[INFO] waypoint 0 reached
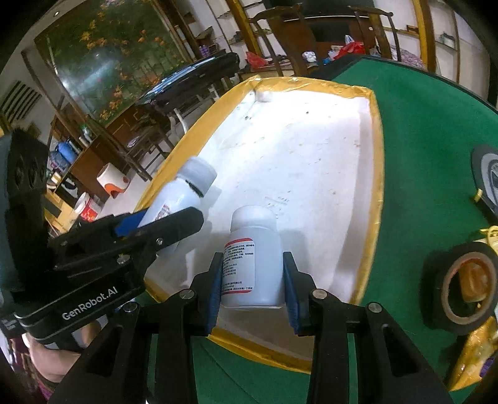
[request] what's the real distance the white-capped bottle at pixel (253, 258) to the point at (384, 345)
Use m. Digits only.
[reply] 0.078
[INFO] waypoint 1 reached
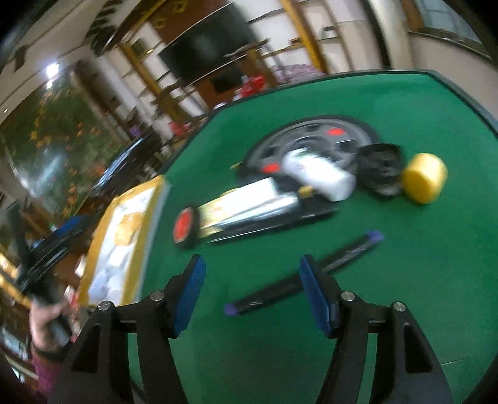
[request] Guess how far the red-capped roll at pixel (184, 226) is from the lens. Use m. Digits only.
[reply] 0.235
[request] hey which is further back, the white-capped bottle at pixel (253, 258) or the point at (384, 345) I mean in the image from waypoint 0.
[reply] white-capped bottle at pixel (253, 258)
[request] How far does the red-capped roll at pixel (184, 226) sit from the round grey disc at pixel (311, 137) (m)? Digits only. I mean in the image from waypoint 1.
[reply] 0.229
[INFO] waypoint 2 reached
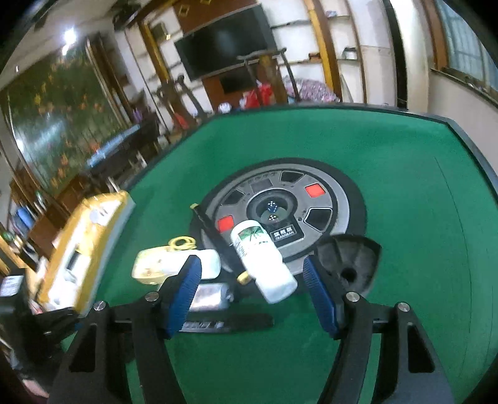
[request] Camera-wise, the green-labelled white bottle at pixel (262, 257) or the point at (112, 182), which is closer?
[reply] green-labelled white bottle at pixel (262, 257)
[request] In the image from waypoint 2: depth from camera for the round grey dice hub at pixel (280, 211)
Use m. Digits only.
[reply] 0.211
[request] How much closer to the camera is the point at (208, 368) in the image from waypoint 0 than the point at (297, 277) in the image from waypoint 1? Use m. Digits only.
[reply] 0.052
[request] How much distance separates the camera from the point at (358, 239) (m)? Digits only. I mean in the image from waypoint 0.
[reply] 0.118
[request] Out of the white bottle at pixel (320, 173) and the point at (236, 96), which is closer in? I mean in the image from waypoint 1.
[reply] white bottle at pixel (320, 173)
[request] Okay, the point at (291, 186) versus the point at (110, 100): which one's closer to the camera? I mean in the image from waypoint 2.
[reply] point at (291, 186)
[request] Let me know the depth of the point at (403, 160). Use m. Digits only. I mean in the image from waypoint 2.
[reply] 0.211
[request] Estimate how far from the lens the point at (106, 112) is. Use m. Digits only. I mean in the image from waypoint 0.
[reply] 1.648
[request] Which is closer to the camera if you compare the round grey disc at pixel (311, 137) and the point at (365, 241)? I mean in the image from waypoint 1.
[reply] point at (365, 241)
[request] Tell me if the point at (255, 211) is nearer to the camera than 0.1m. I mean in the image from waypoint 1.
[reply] No
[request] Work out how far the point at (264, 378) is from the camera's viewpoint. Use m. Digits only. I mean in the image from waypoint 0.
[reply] 0.090
